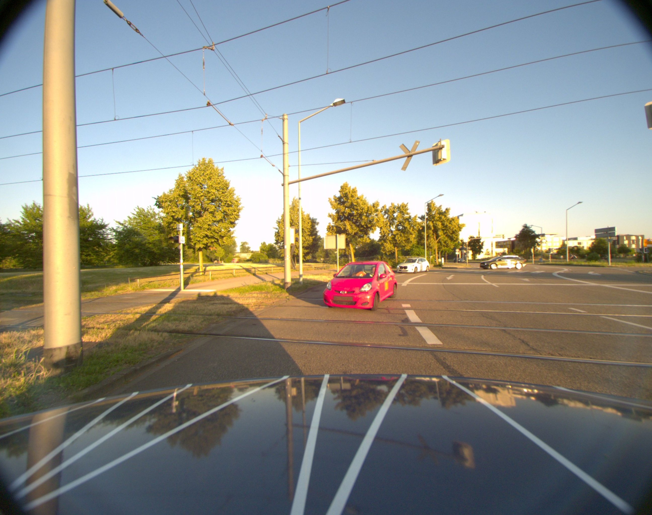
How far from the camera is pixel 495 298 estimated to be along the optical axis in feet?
28.2

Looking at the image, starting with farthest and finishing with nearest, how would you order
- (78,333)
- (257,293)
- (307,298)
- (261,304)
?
1. (257,293)
2. (307,298)
3. (261,304)
4. (78,333)

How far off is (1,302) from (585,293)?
82.7 ft

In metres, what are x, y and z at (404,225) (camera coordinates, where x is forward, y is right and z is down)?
(29.57, 10.00, -4.42)

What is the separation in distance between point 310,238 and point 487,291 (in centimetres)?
1995

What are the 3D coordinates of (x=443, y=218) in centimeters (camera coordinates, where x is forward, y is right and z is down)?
(3444, 1754, -630)

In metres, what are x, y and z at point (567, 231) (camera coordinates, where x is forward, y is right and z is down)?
(39.96, 41.85, -4.88)

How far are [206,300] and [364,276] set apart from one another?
7.02 meters

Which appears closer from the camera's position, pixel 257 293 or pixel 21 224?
pixel 257 293

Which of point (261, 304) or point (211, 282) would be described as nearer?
point (261, 304)

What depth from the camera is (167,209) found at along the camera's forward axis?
50.9 ft

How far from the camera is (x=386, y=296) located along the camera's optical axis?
25.3ft

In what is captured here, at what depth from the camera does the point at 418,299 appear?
8892 millimetres

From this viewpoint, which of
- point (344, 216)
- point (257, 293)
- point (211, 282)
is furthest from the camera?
point (344, 216)

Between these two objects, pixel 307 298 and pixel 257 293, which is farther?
pixel 257 293

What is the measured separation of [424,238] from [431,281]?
25041mm

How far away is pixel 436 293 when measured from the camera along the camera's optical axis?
407 inches

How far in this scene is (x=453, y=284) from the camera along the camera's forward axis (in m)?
13.1

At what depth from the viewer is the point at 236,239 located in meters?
19.3

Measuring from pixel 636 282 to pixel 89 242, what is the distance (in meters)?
59.6

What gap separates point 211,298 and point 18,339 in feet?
17.8

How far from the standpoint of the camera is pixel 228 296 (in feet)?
35.3

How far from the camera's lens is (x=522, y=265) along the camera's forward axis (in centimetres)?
2695
